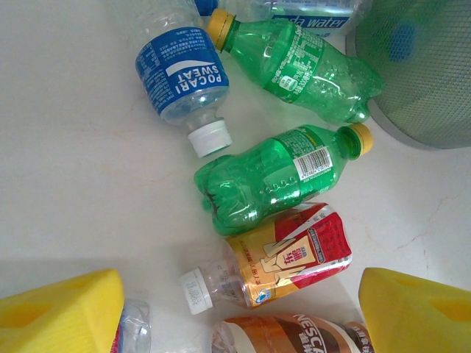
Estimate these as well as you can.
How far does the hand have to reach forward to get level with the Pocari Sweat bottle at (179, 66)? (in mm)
142 millimetres
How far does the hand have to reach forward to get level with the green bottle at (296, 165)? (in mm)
127 millimetres
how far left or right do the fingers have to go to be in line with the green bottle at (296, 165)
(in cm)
right: 4.2 centimetres
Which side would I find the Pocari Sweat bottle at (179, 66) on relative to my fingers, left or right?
left
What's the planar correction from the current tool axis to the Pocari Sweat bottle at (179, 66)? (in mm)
left: 42 millimetres; up: 54 millimetres
